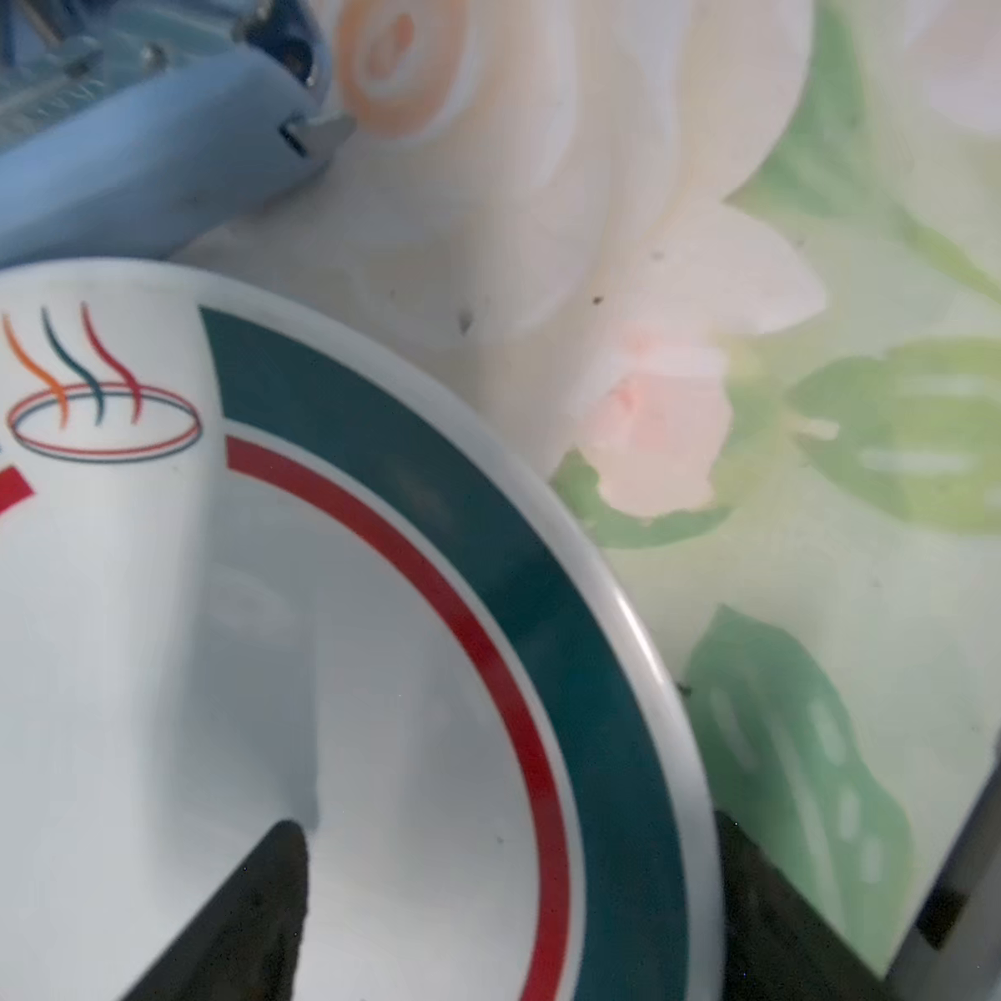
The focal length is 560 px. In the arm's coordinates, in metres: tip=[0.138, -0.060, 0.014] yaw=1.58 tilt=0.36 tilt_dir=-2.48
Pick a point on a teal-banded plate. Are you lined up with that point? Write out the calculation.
Teal-banded plate: at (157, 586)
Spot straight below the gripper: (483, 846)
Gap right in the picture ~ -0.055 m
Gap up in the picture ~ 0.041 m
Picture right, in the arm's axes = (cos(yaw), sin(yaw)) = (cos(1.58), sin(1.58)) = (-0.009, 1.000)
Picture up, in the arm's axes = (-sin(yaw), cos(yaw)) = (-1.000, -0.009)
Move = gap right * picture right + gap up * picture up = -0.055 * (-0.009, 1.000) + 0.041 * (-1.000, -0.009) = (-0.041, -0.055) m
New position = tip + move = (0.138, -0.060) + (-0.041, -0.055) = (0.097, -0.115) m
Length of the move = sqrt((-0.041)**2 + (-0.055)**2) = 0.069 m
Lined up (within 0.02 m)? 0.069 >= 0.02, so no
